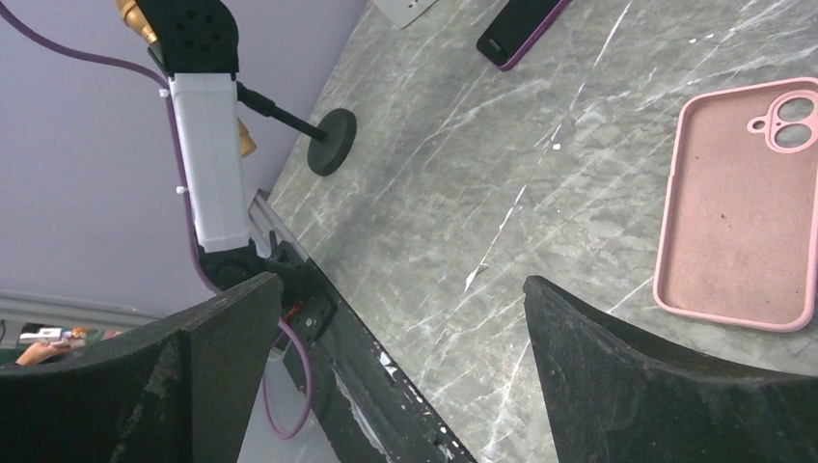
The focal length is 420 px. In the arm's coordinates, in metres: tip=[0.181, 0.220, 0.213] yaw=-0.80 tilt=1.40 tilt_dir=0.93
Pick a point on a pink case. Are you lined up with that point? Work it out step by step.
Pink case: pixel (740, 222)
Going straight down, the gripper lands at: (618, 354)
Gap right in the image ~ 0.089 m
Gap up in the image ~ 0.067 m
Image right, in the arm's axes = (cos(yaw), sin(yaw)) = (cos(-0.80), sin(-0.80)) = (0.697, -0.717)
Image up, in the arm's axes = (-sin(yaw), cos(yaw)) = (0.717, 0.697)
Move = gap right * image right + gap up * image up = 0.089 * (0.697, -0.717) + 0.067 * (0.717, 0.697) = (0.110, -0.017) m
New position = tip + move = (0.181, 0.220) + (0.110, -0.017) = (0.291, 0.203) m
Distance to move = sqrt(0.110**2 + (-0.017)**2) = 0.111 m
Lined up (within 0.02 m)? 0.111 >= 0.02, so no
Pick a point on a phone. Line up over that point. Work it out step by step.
Phone: pixel (515, 29)
Going straight down, the gripper lands at: (618, 354)
Gap right in the image ~ -0.029 m
Gap up in the image ~ 0.332 m
Image right, in the arm's axes = (cos(yaw), sin(yaw)) = (cos(-0.80), sin(-0.80)) = (0.697, -0.717)
Image up, in the arm's axes = (-sin(yaw), cos(yaw)) = (0.717, 0.697)
Move = gap right * image right + gap up * image up = -0.029 * (0.697, -0.717) + 0.332 * (0.717, 0.697) = (0.218, 0.252) m
New position = tip + move = (0.181, 0.220) + (0.218, 0.252) = (0.399, 0.472) m
Distance to move = sqrt(0.218**2 + 0.252**2) = 0.333 m
Lined up before moving (within 0.02 m)? 0.333 >= 0.02, so no
